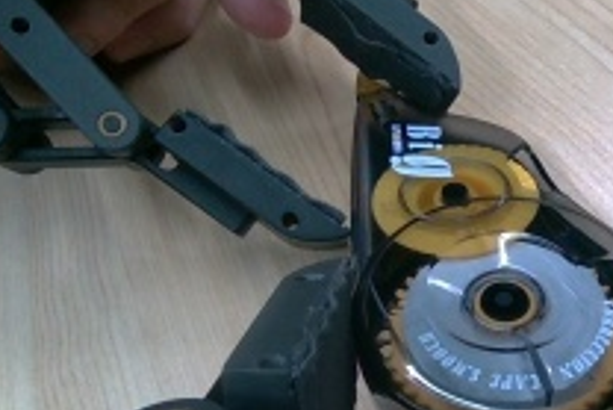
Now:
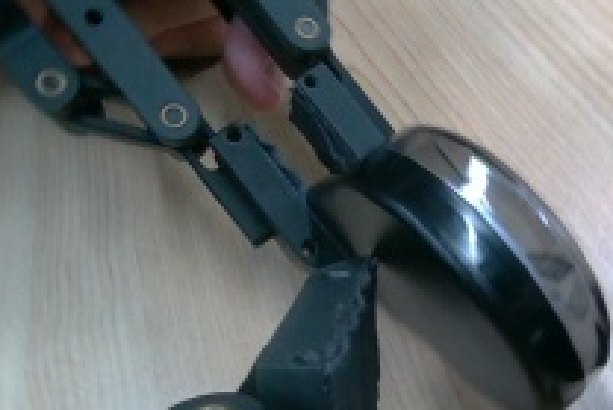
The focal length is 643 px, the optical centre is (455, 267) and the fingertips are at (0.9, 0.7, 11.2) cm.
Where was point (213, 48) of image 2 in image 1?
[177, 33]
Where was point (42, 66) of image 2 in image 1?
out of view
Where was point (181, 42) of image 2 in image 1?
[141, 41]
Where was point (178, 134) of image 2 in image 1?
[121, 142]
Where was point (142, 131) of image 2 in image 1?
[90, 149]
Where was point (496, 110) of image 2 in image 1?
[465, 46]
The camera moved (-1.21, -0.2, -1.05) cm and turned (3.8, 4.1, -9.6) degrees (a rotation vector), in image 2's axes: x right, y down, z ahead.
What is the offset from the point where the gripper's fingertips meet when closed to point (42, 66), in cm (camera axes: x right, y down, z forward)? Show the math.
In image 1: out of view, so can't triangulate
Depth ~ 12.0 cm
Right of the camera = (x - centre x) * depth / focal length = (42 - 455) * 12.0 / 643 = -7.7 cm
Down from the camera = (y - centre y) * depth / focal length = (66 - 267) * 12.0 / 643 = -3.8 cm
Offset = (right, down, depth) - fingertips = (-7.7, -3.8, 12.0) - (0.9, 0.7, 11.2) = (-8.6, -4.5, 0.8) cm
Between the fingers? no
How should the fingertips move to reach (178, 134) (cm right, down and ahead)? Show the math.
In image 1: (121, 142)
Lens distortion: small
Without the rotation = (121, 142) rotated by (-3.8, -4.1, 9.6) degrees = (89, 123)
Shift in x = 89 - 178 = -89 px
Pixels from centre = 89 - 455 = -366 px
Depth = (focal length * move right - pixels from centre * move ahead) / shift = (643 * (-1.21) - (-366) * (-1.05)) / (-89) = (-778.03 - 384.3) / (-89) = -1162.33 / (-89) = 13.1 cm
Right of the camera = (x - centre x) * depth / focal length = (178 - 455) * 13.1 / 643 = -5.6 cm
Down from the camera = (y - centre y) * depth / focal length = (134 - 267) * 13.1 / 643 = -2.7 cm
Offset = (right, down, depth) - fingertips = (-5.6, -2.7, 13.1) - (0.9, 0.7, 11.2) = (-6.5, -3.4, 1.9) cm
Between the fingers? no
